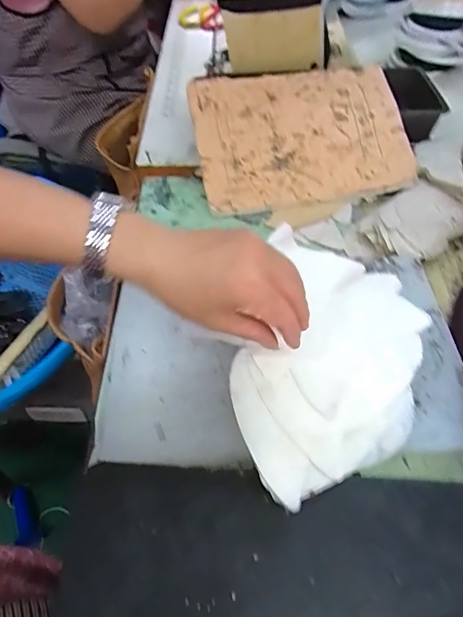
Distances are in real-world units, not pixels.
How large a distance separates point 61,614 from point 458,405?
30.7 centimetres

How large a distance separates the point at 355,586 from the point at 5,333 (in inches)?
24.06

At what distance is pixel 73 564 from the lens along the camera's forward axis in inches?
10.10

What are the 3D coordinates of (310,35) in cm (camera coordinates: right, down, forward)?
(10.3, -35.4, 54.9)

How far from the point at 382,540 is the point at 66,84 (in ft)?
3.028

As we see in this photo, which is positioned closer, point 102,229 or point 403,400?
point 102,229

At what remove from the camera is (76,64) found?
0.808 metres

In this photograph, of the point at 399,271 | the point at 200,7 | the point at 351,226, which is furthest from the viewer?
the point at 200,7

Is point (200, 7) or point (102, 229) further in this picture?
point (200, 7)

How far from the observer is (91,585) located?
0.252 m

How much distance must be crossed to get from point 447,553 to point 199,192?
1.376 ft

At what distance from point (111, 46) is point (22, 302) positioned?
52.1cm

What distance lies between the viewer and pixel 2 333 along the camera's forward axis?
0.669m

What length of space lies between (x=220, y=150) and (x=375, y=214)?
19.4 cm

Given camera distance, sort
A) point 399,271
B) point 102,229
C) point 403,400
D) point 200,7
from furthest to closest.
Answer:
point 200,7 > point 399,271 > point 403,400 > point 102,229

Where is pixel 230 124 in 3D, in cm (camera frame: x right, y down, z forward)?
(-0.1, -21.9, 50.3)

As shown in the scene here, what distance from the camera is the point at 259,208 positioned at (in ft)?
1.612

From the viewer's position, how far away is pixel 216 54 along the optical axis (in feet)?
2.361

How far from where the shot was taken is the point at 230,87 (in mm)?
521

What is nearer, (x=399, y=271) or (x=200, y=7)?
(x=399, y=271)

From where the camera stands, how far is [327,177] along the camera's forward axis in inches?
19.77

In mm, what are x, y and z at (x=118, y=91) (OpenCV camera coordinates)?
(-232, -447, 873)

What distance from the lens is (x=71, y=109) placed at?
2.802ft
